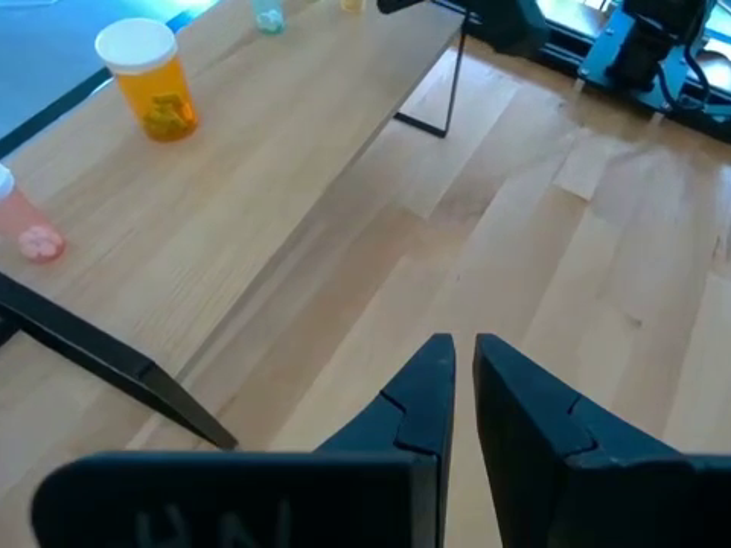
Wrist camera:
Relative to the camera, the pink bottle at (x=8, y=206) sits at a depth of 278 mm.
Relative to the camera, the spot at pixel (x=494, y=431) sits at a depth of 84 mm.
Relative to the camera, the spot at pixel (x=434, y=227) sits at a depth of 507 mm.
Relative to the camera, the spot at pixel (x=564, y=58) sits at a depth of 626 mm.
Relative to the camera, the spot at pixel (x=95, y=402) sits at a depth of 419 mm.
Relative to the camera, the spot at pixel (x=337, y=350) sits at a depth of 439 mm.
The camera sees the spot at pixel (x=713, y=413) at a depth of 401 mm.
